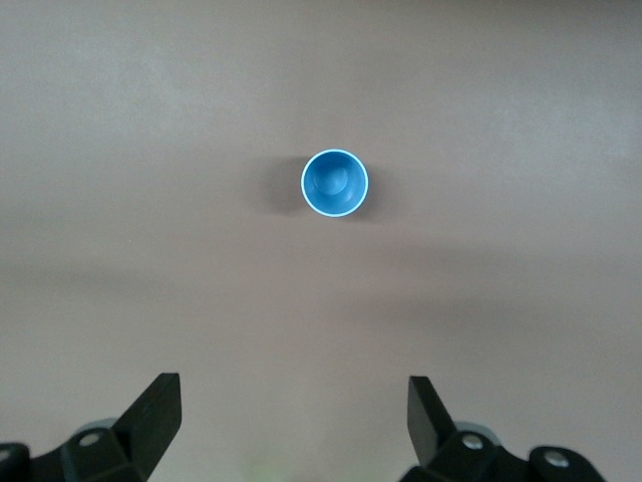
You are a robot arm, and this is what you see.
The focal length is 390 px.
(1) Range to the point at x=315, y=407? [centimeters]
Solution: It's 64.1 cm away.
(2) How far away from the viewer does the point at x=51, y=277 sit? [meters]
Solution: About 0.580 m.
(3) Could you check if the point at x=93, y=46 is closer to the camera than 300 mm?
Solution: no
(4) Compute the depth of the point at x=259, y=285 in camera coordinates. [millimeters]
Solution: Roughly 591 mm.
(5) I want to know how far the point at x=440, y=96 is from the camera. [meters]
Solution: I'd estimate 0.536 m.
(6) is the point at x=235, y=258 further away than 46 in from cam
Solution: no
